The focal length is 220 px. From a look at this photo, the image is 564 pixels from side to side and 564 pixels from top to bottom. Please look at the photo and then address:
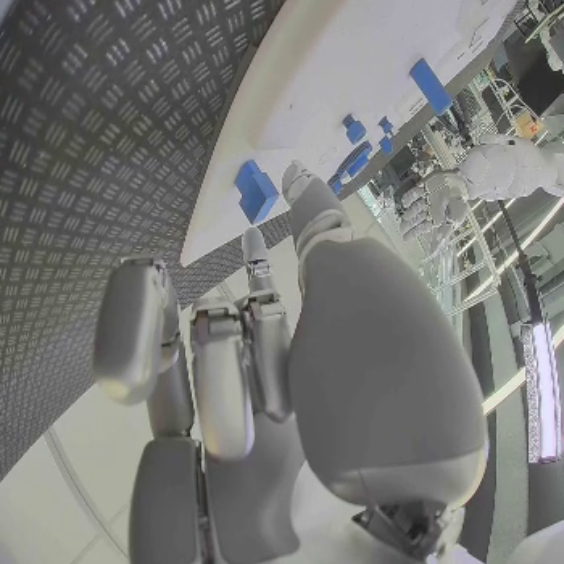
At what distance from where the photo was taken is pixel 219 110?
8.4cm

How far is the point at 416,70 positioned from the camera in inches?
4.28

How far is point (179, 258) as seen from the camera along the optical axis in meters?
0.172

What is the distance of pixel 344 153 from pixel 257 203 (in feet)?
0.575

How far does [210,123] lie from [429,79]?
0.153 m

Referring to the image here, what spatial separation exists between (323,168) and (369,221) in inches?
53.74

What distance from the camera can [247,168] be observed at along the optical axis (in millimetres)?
121

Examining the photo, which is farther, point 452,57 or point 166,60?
point 452,57

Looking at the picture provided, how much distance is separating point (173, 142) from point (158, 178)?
0.017m

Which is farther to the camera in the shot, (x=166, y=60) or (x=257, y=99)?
(x=257, y=99)

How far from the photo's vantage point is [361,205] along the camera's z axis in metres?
1.434

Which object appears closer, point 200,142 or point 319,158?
point 200,142

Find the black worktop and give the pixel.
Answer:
(81, 129)

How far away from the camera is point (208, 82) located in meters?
0.069

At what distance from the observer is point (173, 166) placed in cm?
9.2

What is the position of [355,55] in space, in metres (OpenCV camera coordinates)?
(0.030, -0.082, 0.073)

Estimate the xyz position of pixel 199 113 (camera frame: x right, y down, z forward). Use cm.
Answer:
(-3.6, -5.5, 7.8)

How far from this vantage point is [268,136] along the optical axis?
9.0 centimetres
